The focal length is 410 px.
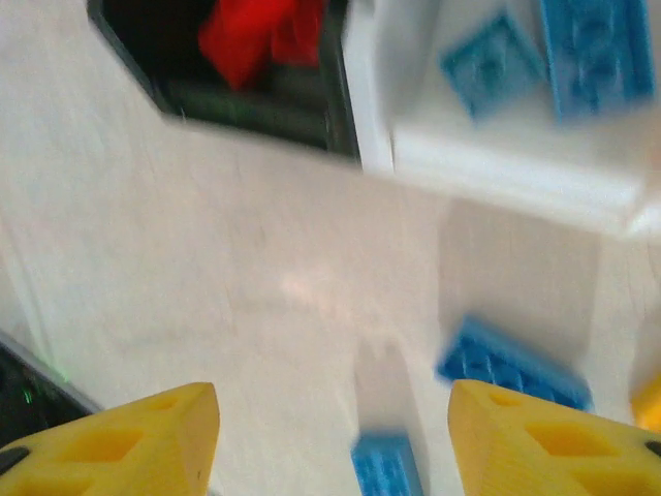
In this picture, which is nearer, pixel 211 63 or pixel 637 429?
pixel 637 429

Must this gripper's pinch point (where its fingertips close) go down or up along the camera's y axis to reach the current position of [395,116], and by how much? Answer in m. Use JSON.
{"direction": "up", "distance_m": 0.087}

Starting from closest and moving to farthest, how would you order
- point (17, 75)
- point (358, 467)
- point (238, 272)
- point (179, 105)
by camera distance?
point (179, 105) < point (358, 467) < point (238, 272) < point (17, 75)

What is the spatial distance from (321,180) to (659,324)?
17.6cm

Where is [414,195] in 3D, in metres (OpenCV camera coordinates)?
(0.046, -0.028, 0.212)

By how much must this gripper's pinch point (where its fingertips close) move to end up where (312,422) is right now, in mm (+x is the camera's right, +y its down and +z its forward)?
(-10, 80, 178)

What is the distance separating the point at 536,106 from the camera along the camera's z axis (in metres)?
0.169

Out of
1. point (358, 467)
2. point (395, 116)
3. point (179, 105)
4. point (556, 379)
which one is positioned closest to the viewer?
point (395, 116)

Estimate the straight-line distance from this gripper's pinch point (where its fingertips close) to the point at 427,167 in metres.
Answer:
0.107

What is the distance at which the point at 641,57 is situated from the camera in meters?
0.142

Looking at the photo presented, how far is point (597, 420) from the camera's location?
0.070 meters

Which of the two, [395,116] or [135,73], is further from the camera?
[135,73]

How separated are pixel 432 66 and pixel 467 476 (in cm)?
17.0

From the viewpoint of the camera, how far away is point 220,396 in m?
0.300

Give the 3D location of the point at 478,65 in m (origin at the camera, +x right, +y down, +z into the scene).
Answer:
(0.063, -0.075, 0.165)

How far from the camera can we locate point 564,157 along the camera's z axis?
0.472ft

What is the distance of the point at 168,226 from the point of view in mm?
284

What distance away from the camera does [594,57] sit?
14.9 centimetres

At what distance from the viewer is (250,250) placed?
261 millimetres

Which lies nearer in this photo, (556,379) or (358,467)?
(556,379)

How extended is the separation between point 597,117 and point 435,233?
3.35 inches

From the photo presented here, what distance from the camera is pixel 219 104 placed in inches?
7.85

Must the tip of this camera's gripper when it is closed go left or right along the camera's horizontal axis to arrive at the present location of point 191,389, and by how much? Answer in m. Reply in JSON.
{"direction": "left", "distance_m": 0.030}

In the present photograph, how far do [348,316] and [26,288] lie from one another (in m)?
0.315

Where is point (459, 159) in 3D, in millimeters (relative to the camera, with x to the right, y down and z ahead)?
(52, -35, 158)

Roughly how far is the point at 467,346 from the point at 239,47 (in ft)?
0.624

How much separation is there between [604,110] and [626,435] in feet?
0.434
